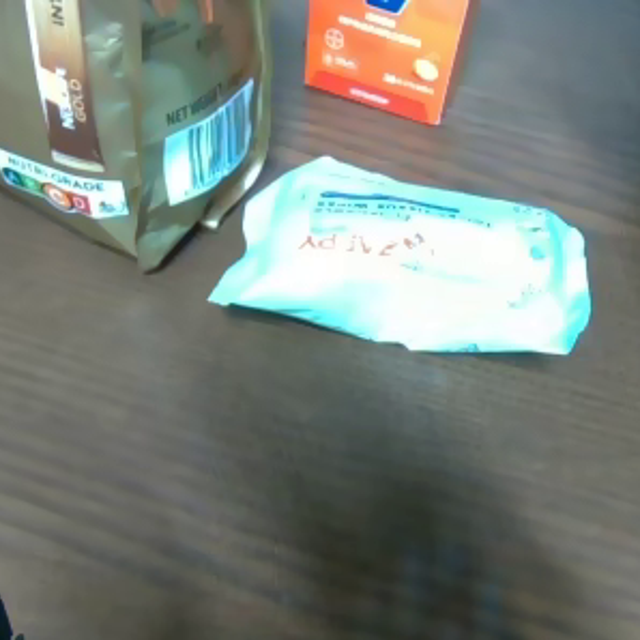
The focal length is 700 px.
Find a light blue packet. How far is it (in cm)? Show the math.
Pixel: (432, 269)
Edge pixels: (245, 224), (589, 306)
Apparent span = sqrt((589 - 245)^2 + (306 - 224)^2) = 354 px
True span: about 12.7 cm
Distance = focal length * true span / apparent span = 700 * 12.7 / 354 = 25.1 cm
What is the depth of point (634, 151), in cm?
33.4
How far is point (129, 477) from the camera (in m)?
0.21
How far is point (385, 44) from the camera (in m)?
0.30
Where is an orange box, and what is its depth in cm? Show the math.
Pixel: (383, 41)
Edge pixels: (308, 51), (456, 62)
Apparent span = sqrt((456 - 308)^2 + (62 - 51)^2) = 148 px
True span: about 6.7 cm
Distance = focal length * true span / apparent span = 700 * 6.7 / 148 = 31.7 cm
